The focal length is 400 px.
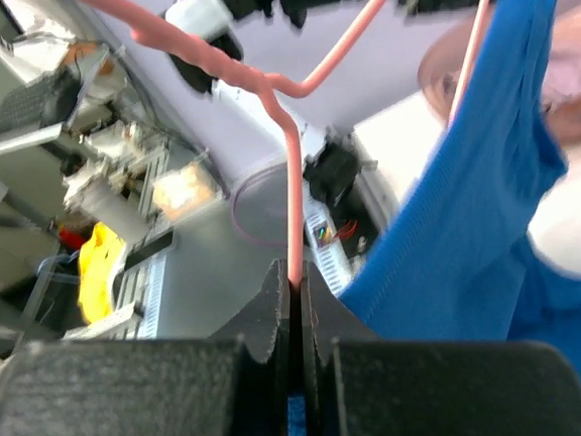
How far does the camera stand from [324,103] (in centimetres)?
90.1

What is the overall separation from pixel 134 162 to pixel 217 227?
2.030ft

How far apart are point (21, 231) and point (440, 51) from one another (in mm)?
2860

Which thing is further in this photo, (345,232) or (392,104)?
(392,104)

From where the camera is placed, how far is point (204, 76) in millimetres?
599

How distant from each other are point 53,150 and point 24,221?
161.2 centimetres

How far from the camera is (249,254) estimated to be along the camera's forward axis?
0.772 metres

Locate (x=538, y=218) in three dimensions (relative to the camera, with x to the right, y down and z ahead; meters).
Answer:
(0.339, 0.001, 0.526)

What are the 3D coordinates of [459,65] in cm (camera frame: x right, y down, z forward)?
(32.4, -29.3, 73.9)

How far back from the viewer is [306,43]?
0.805m

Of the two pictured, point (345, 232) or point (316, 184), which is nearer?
point (316, 184)

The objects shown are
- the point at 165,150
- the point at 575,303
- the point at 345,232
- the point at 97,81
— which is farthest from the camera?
the point at 165,150

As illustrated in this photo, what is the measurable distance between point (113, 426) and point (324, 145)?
594 mm

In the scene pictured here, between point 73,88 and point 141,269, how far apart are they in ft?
1.356

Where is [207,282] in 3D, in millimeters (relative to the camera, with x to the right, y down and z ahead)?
(-162, 125, 779)

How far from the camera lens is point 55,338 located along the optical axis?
2211mm

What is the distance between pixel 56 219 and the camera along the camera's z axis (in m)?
2.577

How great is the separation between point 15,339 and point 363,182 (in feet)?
6.934

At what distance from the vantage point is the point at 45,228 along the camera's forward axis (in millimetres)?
2638

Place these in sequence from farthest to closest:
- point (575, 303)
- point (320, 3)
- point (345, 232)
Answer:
point (345, 232)
point (575, 303)
point (320, 3)

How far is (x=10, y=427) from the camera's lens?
3.0 cm

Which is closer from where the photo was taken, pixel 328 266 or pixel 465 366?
pixel 465 366

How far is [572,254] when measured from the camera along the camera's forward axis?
474mm
